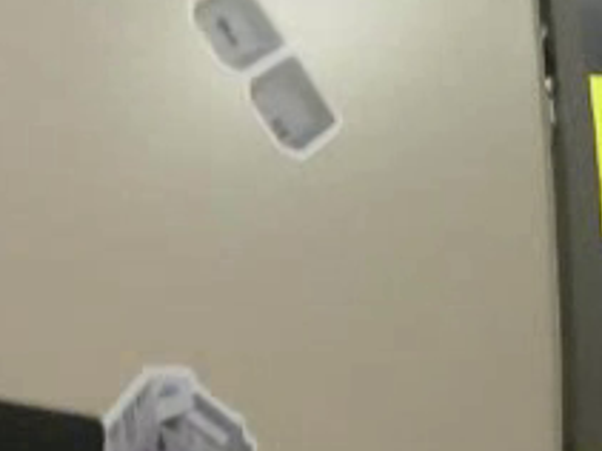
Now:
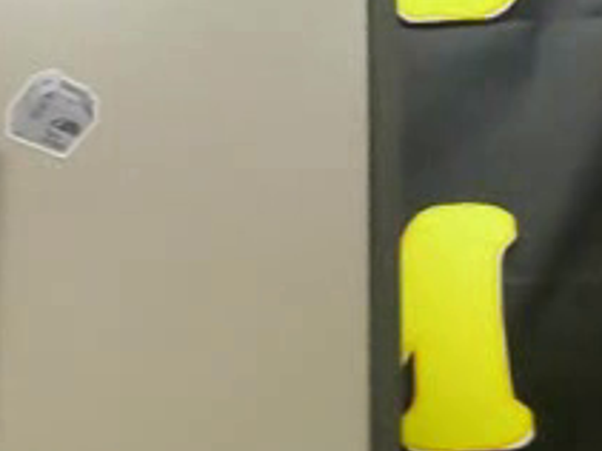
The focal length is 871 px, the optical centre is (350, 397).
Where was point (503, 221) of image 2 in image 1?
out of view
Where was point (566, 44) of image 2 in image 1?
out of view
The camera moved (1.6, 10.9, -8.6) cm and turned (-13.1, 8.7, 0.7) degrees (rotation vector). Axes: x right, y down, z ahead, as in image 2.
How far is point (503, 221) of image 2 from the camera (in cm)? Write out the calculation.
Same point in image 1: out of view, so can't triangulate
Depth: about 89.0 cm
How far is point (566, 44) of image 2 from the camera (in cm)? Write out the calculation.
Same point in image 1: out of view, so can't triangulate
Depth: about 87.9 cm
